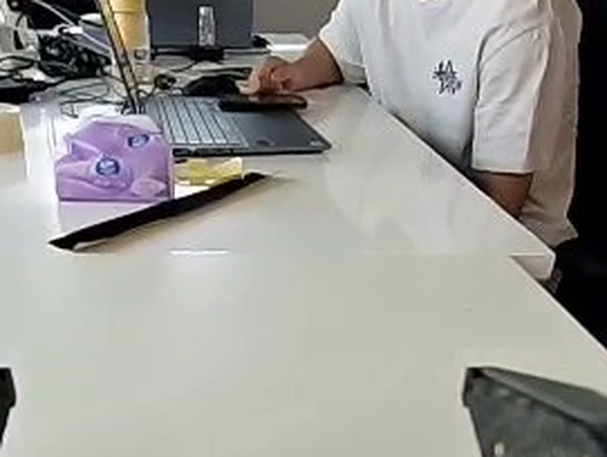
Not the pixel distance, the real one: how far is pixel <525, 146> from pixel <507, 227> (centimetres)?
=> 26.6 cm.
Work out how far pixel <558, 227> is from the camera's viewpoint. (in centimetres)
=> 89.1 cm.
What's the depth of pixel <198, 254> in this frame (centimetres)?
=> 51.8 cm.
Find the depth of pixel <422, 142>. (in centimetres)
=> 91.1 cm.
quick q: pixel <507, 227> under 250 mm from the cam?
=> No.
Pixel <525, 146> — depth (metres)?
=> 0.852 m.
